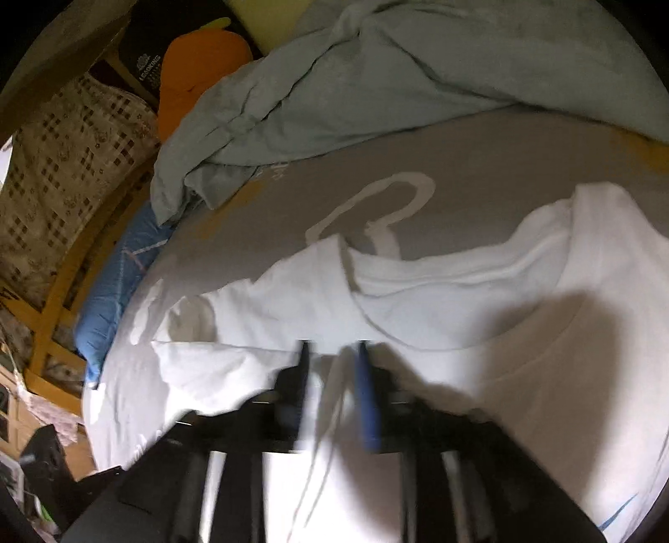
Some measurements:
camera depth of the neckline @ x=418, y=275: 0.137 m
depth to the T-shirt @ x=460, y=376: 0.096 m
depth offset the blue pillow @ x=112, y=292 relative to point x=207, y=290: 0.160 m
less depth (point x=514, y=399 vs point x=373, y=180): point x=514, y=399
depth reading for the crumpled grey-green blanket @ x=376, y=75: 0.223 m
